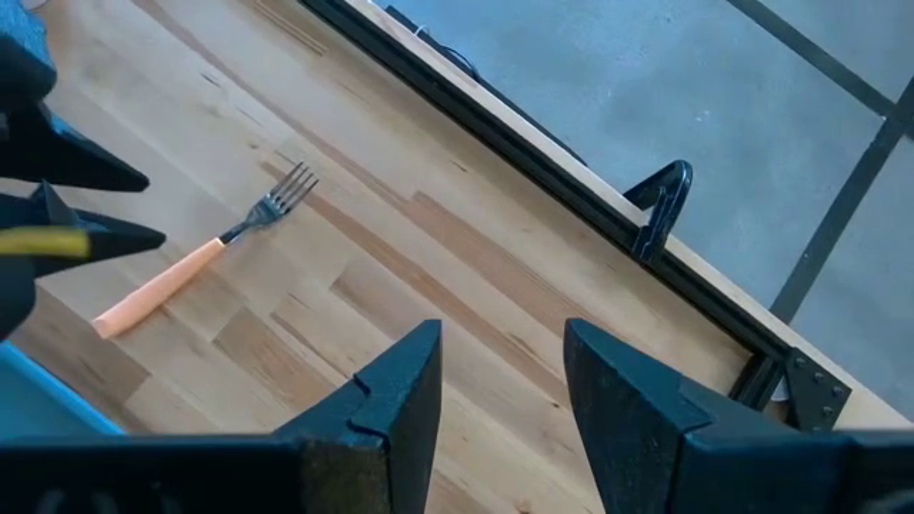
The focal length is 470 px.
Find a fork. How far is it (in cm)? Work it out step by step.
Pixel: (274, 206)
Opposite edges: (101, 335), (311, 174)
Size in pixels = sqrt((311 - 101)^2 + (335 - 174)^2) = 265 px
Real size ≈ 20.2 cm
Distance from the camera = focal length * real size / size in pixels = 470 * 20.2 / 265 = 35.8 cm
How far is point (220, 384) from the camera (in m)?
0.364
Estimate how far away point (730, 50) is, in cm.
149.4
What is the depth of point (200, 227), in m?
0.382
